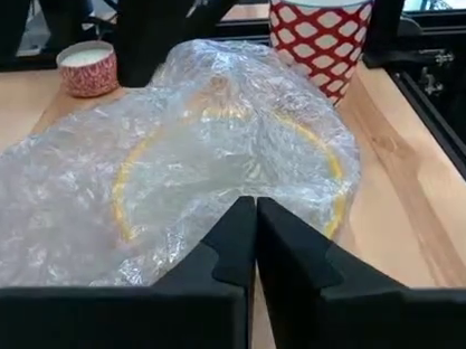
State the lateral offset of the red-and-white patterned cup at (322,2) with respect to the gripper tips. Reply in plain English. The arm's lateral step to align the jaws with the red-and-white patterned cup at (322,2) is 6.9 centimeters right.
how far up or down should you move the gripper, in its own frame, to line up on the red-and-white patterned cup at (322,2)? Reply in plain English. In end-effector coordinates, the vertical delta from the gripper's pointing axis to the red-and-white patterned cup at (322,2) is 6.9 centimeters up.
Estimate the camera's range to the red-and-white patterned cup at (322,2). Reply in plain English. Judging by eye, the red-and-white patterned cup at (322,2) is 29.3 centimeters from the camera.
